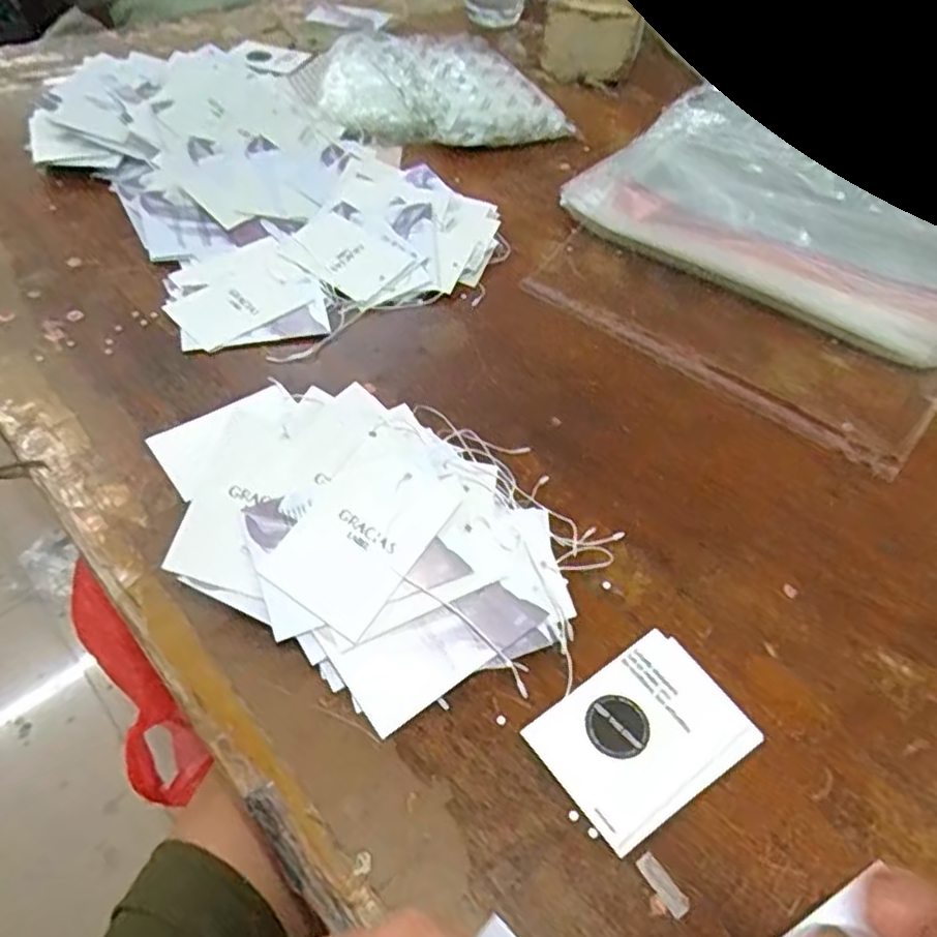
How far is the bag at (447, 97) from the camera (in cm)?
73.1
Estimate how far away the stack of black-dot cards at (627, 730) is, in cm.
33.1
